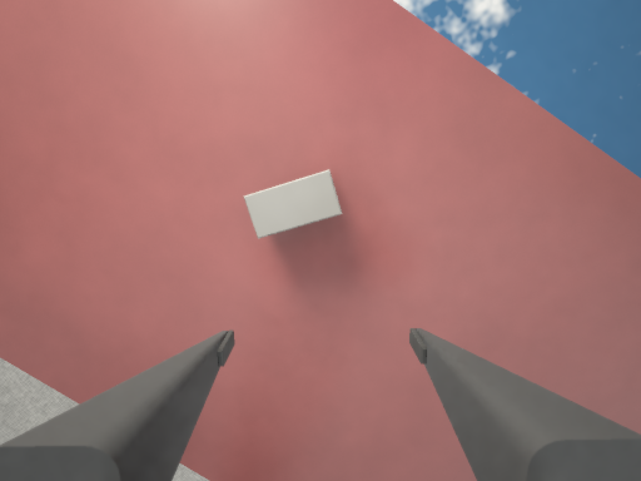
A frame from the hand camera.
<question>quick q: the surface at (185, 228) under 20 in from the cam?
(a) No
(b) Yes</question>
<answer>b</answer>
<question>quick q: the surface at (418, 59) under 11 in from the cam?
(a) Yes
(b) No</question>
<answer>a</answer>
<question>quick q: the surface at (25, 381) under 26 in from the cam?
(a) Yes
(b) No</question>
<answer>b</answer>
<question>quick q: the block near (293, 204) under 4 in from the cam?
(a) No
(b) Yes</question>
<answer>a</answer>
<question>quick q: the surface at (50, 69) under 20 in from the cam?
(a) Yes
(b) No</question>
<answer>a</answer>
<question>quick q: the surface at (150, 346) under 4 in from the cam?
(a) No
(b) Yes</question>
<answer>a</answer>
